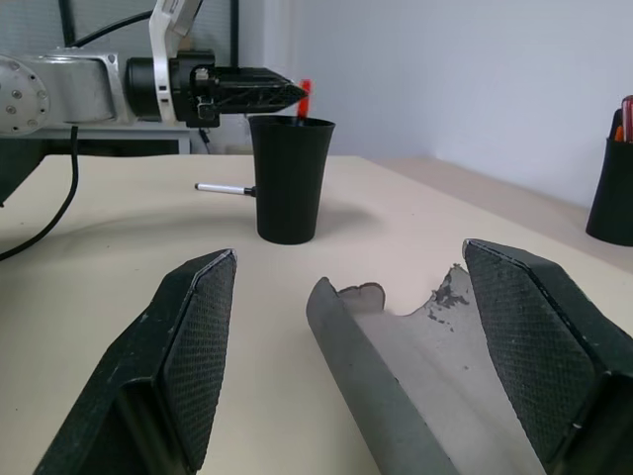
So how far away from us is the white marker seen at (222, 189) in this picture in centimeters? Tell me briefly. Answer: About 52.2 cm.
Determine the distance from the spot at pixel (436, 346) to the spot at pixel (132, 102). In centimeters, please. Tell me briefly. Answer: ~30.5 cm
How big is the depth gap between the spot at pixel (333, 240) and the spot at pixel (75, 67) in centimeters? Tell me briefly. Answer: About 11.1 cm further away.
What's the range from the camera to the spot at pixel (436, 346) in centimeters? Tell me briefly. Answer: Around 25.0 cm.
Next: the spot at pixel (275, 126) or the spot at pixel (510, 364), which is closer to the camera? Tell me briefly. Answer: Pretty sure it's the spot at pixel (510, 364).
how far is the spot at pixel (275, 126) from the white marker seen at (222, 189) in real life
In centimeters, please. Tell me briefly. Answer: Straight line: 21.4 cm.
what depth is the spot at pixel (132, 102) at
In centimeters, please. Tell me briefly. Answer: The spot at pixel (132, 102) sits about 32.1 cm away.
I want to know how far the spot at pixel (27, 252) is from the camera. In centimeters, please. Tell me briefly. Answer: It's 32.6 cm away.
